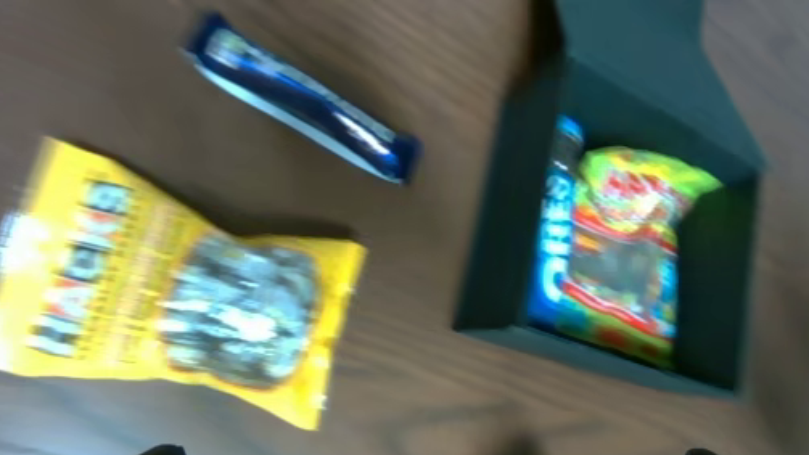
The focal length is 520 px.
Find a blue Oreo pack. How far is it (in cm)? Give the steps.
Pixel: (243, 69)
Edges: (195, 35), (411, 172)
Size in pixels = sqrt((411 - 195)**2 + (172 - 35)**2) = 256 px
True size ~ 14.6 cm
Distance = focal length * true size / size in pixels = 520 * 14.6 / 256 = 29.7 cm
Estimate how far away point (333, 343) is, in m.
0.33
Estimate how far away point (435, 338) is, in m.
0.36
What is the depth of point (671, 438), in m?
0.44
